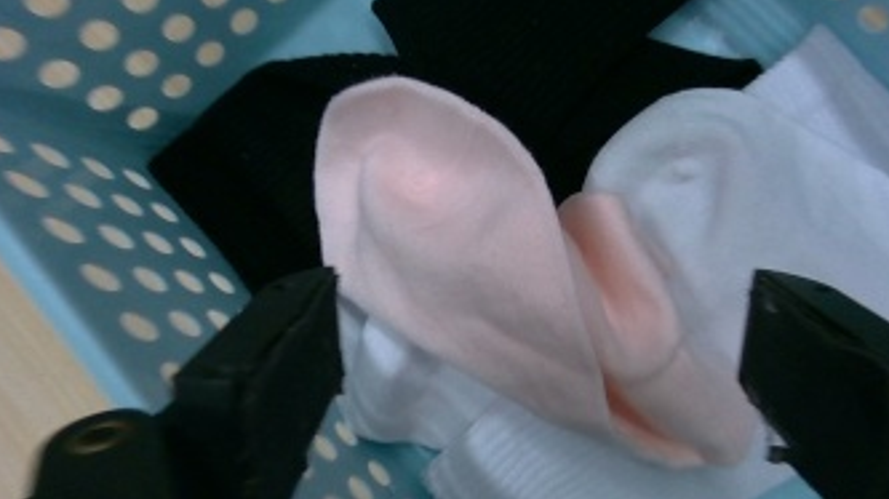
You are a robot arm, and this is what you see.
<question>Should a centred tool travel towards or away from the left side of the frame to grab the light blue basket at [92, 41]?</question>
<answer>Towards</answer>
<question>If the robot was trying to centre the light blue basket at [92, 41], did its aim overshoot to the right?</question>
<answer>Yes</answer>
